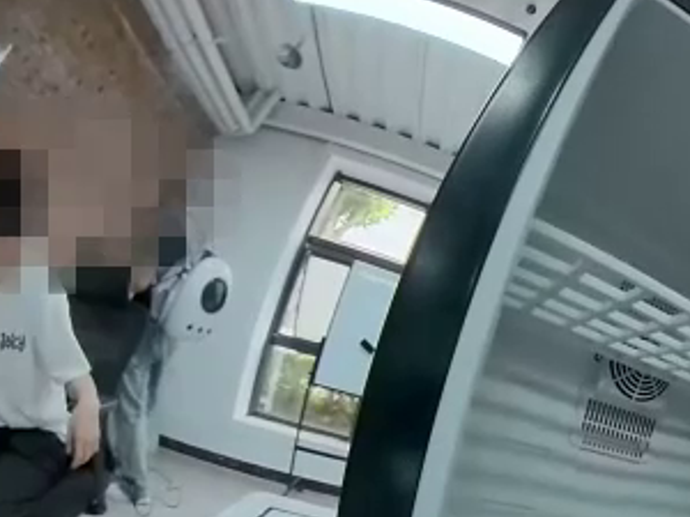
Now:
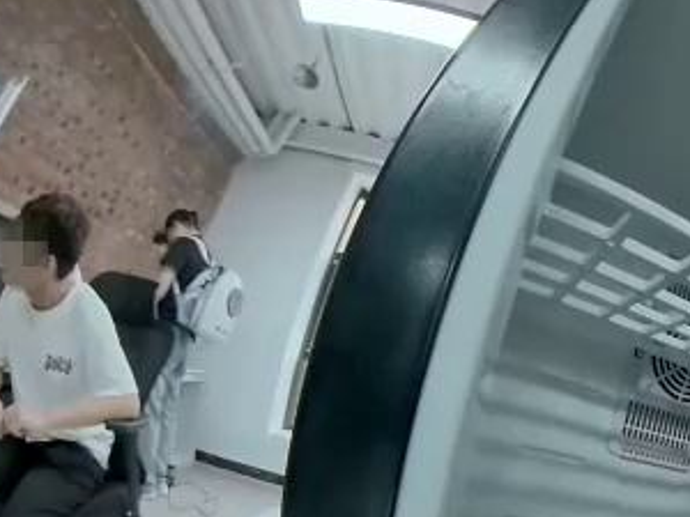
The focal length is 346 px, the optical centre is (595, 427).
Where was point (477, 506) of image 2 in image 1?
[459, 489]
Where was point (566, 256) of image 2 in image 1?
[537, 281]
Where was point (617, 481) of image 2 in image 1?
[577, 469]
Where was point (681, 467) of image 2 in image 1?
[634, 459]
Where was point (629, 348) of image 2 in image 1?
[589, 353]
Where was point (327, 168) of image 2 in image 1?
[304, 149]
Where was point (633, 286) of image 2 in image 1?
[591, 306]
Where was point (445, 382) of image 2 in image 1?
[456, 393]
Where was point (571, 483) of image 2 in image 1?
[536, 470]
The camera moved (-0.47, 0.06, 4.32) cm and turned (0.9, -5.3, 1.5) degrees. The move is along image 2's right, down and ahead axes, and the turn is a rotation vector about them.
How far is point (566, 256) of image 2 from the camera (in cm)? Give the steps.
Same point in image 1: (537, 281)
Lens distortion: too large to triangulate
Estimated depth ~ 16.2 cm
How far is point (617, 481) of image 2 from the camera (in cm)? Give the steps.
Same point in image 1: (577, 469)
Lens distortion: small
Without the rotation = (577, 469) rotated by (-0.9, 5.3, -1.5) degrees = (610, 475)
Shift in x = 610 - 617 = -7 px, too small to triangulate
Estimated depth ~ 31.5 cm
